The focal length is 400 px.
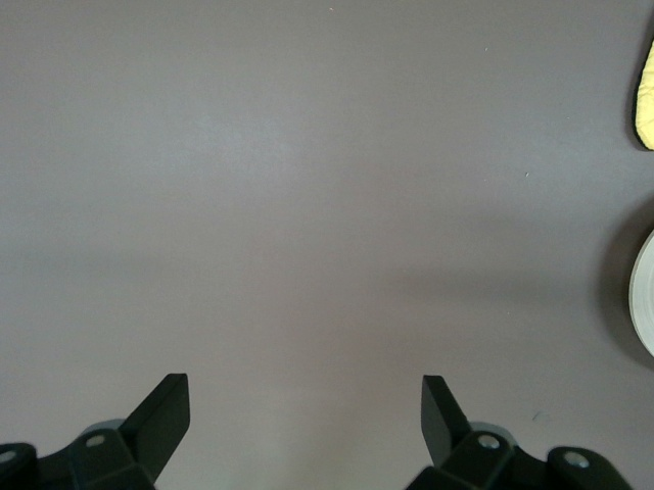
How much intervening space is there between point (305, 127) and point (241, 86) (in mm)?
109

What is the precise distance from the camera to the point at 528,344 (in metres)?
0.60

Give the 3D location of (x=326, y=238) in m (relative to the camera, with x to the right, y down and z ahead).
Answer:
(-0.006, -0.017, 0.598)

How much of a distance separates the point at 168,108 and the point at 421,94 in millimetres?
371

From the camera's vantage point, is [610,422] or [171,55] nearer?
[171,55]

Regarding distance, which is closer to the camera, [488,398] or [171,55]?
[171,55]

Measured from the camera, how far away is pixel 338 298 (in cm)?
61.3

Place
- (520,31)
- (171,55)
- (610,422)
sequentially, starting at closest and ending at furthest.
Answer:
(520,31)
(171,55)
(610,422)

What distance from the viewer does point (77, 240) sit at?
63.4 cm

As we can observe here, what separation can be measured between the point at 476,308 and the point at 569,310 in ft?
0.45

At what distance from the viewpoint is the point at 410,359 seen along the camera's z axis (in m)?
0.62

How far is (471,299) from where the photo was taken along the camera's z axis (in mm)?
597

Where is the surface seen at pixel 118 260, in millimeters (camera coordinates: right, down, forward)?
(-342, 18, 635)

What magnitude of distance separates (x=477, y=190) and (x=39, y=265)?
706 millimetres

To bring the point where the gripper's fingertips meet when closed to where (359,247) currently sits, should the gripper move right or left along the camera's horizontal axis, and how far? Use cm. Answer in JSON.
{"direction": "right", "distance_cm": 5.4}

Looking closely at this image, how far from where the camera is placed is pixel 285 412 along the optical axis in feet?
2.15

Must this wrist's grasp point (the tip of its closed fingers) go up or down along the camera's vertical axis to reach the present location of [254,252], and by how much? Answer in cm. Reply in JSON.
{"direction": "up", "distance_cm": 5.7}

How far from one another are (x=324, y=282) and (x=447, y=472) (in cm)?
52.4

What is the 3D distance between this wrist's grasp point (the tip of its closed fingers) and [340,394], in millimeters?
509

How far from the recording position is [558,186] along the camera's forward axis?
22.00 inches

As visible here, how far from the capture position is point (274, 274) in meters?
0.61

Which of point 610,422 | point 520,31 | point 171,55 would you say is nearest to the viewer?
point 520,31

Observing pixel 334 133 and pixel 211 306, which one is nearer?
pixel 334 133

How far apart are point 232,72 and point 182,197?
19.9cm

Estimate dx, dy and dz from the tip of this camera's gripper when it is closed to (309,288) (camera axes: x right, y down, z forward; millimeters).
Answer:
(-22, -2, 450)

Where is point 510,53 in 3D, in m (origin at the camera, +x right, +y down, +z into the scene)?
(0.245, -0.267, 0.534)

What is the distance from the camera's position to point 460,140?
0.56 metres
